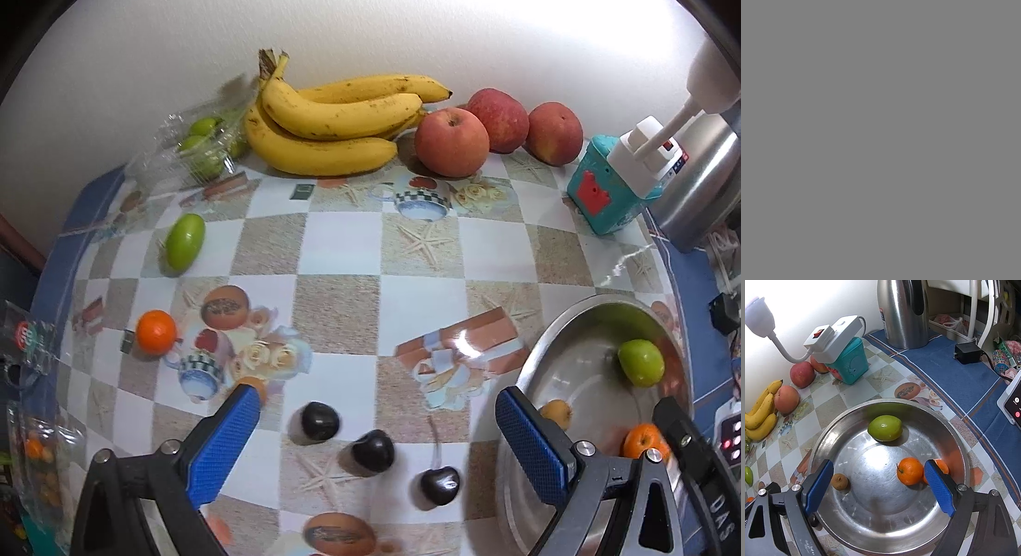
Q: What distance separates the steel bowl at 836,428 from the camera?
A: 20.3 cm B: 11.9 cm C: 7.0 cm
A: A: 20.3 cm
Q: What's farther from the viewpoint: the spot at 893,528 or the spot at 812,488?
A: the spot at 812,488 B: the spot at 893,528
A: B: the spot at 893,528
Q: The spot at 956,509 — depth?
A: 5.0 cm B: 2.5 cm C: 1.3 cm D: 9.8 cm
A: A: 5.0 cm
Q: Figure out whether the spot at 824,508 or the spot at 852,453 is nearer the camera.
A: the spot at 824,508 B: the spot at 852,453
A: A: the spot at 824,508
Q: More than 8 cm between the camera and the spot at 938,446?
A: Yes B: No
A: A: Yes
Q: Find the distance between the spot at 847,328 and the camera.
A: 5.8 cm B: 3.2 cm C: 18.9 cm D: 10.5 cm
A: C: 18.9 cm
